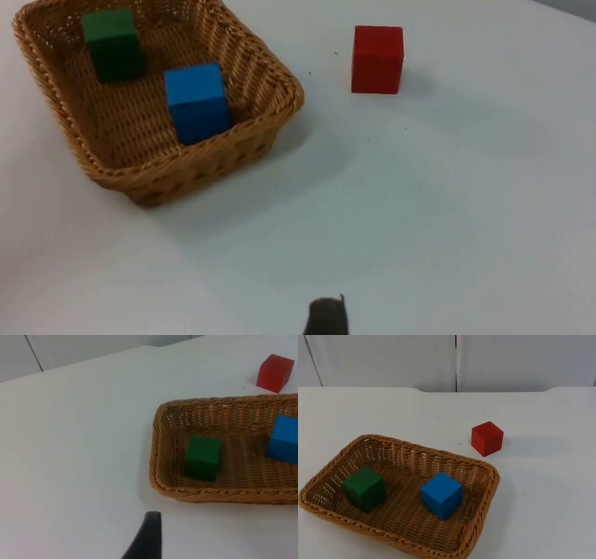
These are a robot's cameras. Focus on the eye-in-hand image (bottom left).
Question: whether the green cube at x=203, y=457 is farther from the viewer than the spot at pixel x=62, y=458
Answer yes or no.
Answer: no

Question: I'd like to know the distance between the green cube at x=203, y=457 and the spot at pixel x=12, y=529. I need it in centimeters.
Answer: Around 31.3 cm, point to point.

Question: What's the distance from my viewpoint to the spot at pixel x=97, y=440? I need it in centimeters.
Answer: The depth is 54.8 cm.

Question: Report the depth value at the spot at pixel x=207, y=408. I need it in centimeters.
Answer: Depth: 49.7 cm.

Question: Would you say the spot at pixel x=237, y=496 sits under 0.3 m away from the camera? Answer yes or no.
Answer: no

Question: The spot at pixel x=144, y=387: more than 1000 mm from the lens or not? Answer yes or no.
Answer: no

